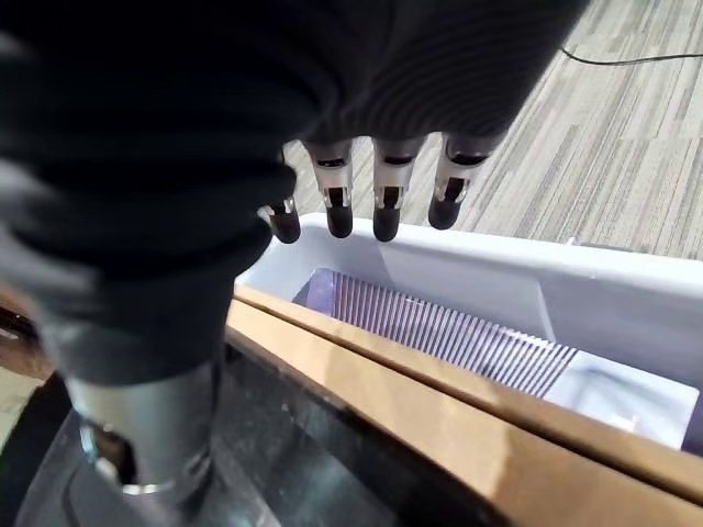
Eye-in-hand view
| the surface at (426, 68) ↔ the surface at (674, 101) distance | 100.9 cm |
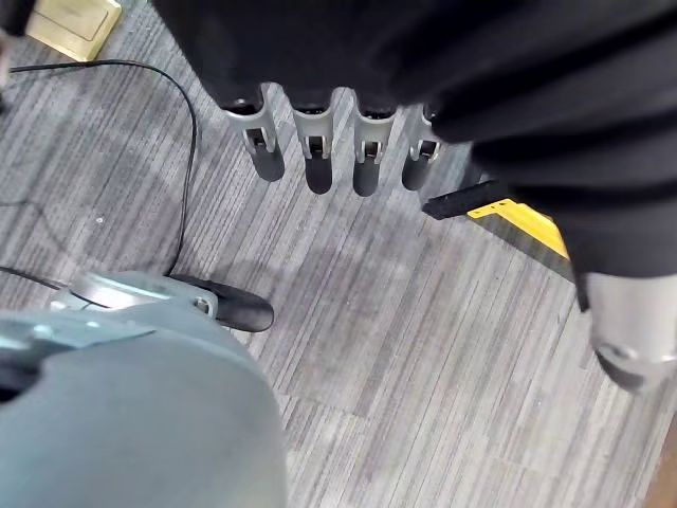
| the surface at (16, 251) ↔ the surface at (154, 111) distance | 29.6 cm |
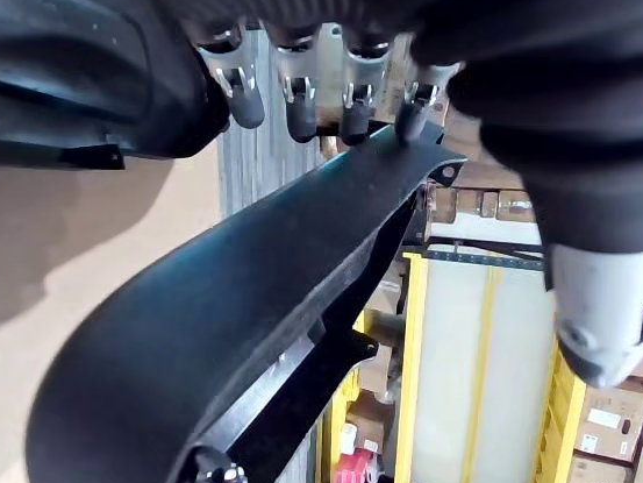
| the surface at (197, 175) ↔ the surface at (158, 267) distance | 26.2 cm |
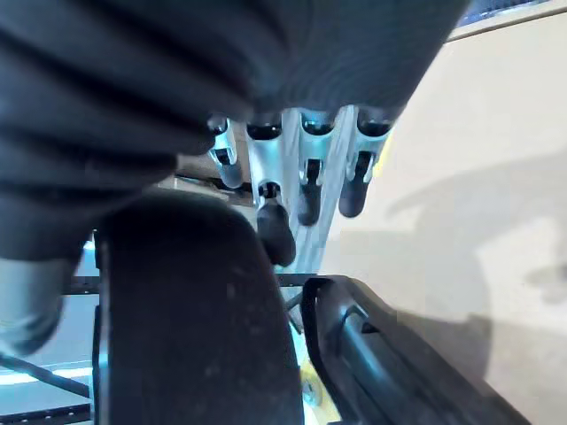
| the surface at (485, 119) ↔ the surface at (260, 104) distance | 26.5 cm |
